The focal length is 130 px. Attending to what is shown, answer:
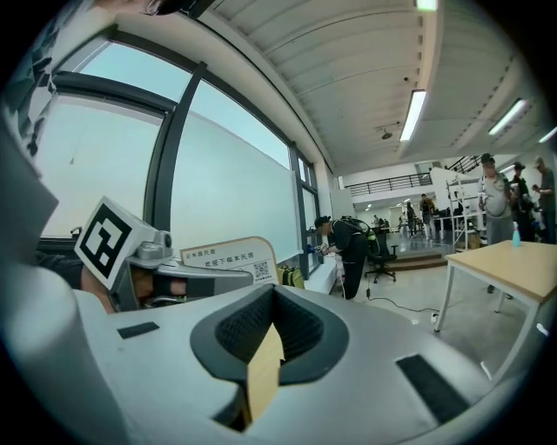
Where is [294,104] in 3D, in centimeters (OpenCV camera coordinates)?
(25.6, -153.9, 135.6)

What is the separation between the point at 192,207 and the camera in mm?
721

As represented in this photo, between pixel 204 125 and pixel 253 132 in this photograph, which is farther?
pixel 253 132

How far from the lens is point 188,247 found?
67.1 centimetres

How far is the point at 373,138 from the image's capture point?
2071 mm

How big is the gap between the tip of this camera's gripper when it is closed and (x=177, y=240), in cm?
74.2

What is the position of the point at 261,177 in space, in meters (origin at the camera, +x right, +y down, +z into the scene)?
(-0.139, -0.471, 1.319)

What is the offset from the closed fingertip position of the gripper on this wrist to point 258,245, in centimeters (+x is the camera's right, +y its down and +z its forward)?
(-1.3, -2.5, 5.3)

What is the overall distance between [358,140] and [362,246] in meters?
2.208

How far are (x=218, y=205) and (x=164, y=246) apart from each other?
806 millimetres

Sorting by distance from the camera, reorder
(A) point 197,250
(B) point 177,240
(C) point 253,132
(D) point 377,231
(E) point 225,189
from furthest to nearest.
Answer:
(D) point 377,231, (C) point 253,132, (E) point 225,189, (B) point 177,240, (A) point 197,250

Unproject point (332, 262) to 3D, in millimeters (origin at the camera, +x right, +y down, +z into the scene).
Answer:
(1154, 809, 2474)

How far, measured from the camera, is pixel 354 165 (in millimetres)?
3144

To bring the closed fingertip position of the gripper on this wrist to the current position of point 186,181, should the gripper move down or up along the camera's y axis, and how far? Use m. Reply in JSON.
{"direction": "up", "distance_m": 0.309}

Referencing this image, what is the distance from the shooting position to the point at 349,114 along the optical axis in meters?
1.579

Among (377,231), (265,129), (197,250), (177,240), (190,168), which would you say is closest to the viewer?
(197,250)

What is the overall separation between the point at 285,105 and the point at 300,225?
1.599 metres

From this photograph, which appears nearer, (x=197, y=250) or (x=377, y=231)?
(x=197, y=250)

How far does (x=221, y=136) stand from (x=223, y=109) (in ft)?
1.284

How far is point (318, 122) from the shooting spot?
1.832m

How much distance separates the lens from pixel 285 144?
76.52 inches

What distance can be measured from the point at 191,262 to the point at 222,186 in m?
0.887

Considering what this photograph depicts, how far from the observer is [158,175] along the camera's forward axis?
469 millimetres

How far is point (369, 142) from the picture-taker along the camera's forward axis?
2.233 meters

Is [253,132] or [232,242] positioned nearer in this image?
[232,242]

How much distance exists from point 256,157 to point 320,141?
5.238 ft

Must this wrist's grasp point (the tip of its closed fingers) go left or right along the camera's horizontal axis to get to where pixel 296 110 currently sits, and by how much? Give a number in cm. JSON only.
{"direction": "right", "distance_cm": 29.9}
